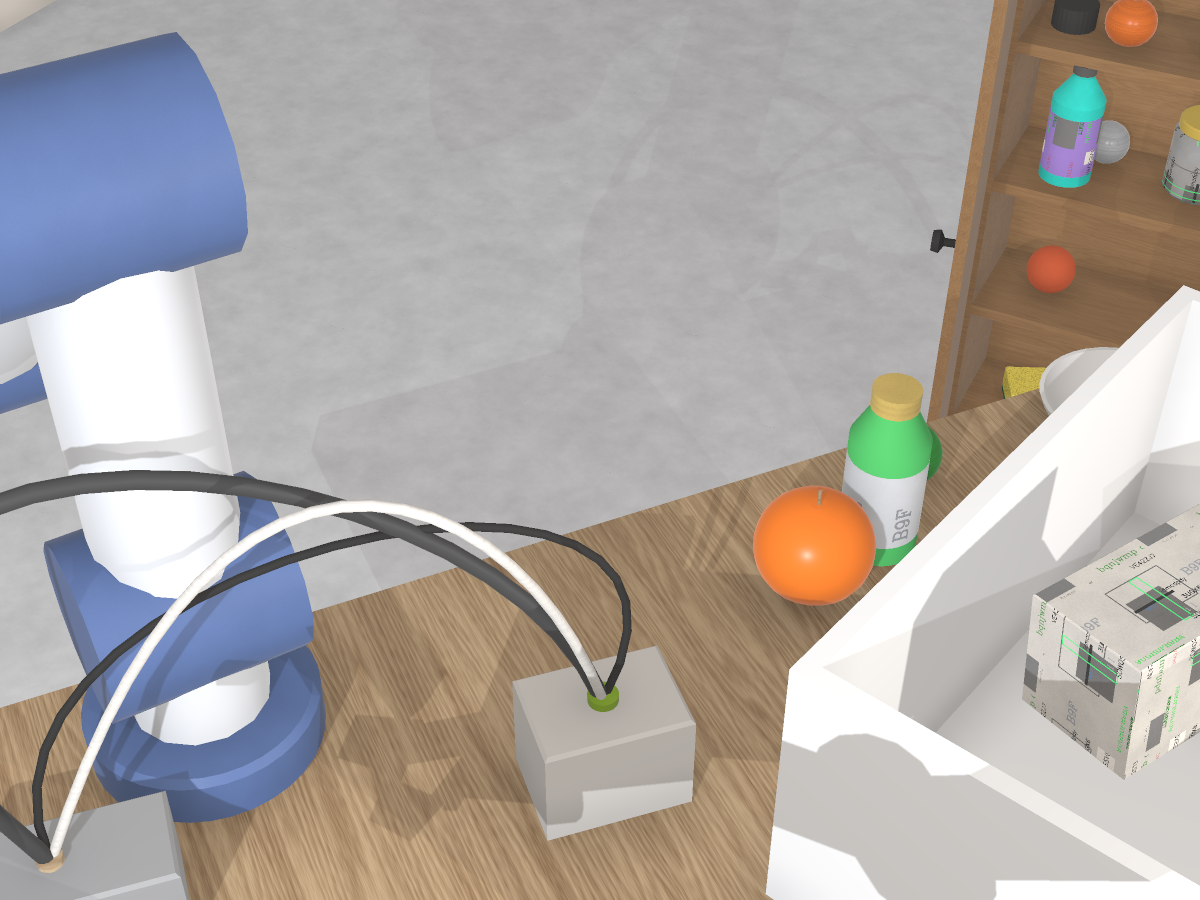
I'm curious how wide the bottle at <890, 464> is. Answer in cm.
The bottle at <890, 464>: about 4.9 centimeters.
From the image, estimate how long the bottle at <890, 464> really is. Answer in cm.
That's around 10.7 centimeters.
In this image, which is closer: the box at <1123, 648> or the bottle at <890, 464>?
The box.
